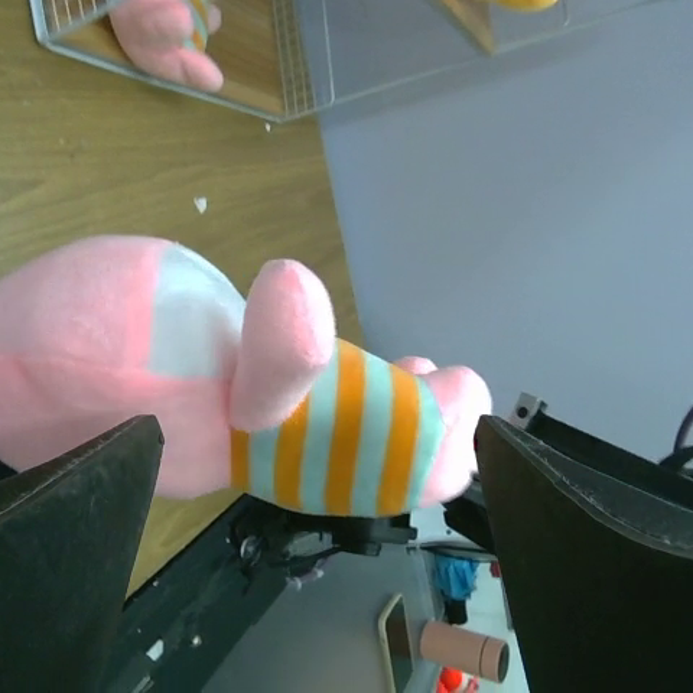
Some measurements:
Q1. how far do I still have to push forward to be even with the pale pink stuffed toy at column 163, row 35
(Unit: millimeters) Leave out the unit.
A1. 367

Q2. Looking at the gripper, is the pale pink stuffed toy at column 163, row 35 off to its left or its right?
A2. left

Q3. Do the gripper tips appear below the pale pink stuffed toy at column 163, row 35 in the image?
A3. yes

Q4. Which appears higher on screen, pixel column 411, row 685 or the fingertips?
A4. the fingertips

